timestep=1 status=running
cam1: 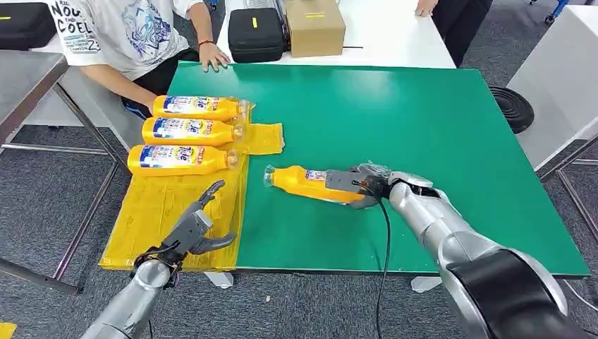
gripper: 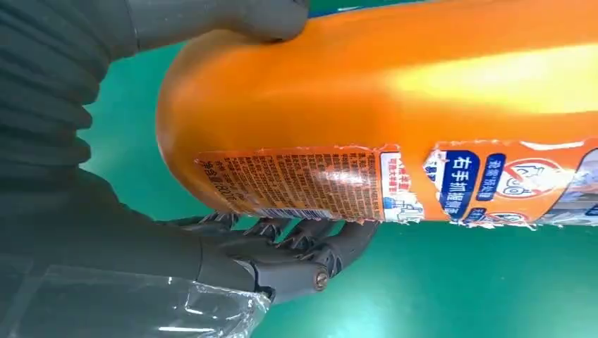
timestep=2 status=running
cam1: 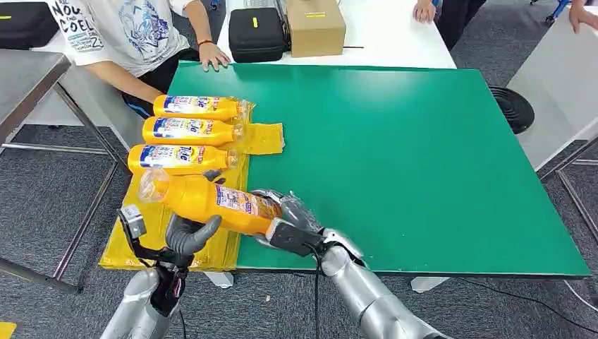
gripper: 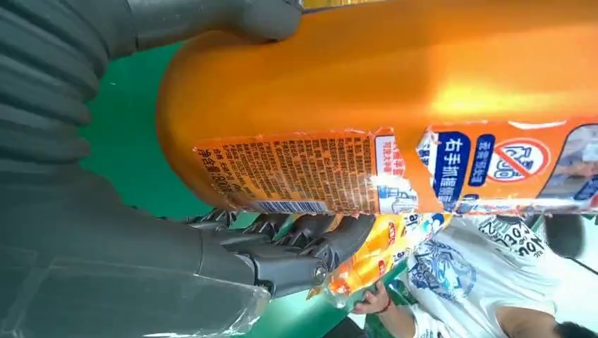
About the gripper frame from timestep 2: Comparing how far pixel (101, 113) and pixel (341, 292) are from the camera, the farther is pixel (341, 292).
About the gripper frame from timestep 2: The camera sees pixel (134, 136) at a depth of 21.2cm.
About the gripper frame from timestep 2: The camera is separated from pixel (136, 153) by 22.0cm.
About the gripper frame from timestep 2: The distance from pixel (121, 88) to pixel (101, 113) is 2.0cm.
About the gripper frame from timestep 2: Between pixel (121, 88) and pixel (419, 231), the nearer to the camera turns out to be pixel (121, 88).
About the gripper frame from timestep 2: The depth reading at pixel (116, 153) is 21.1cm.
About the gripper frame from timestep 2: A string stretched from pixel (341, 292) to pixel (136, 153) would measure 38.8cm.
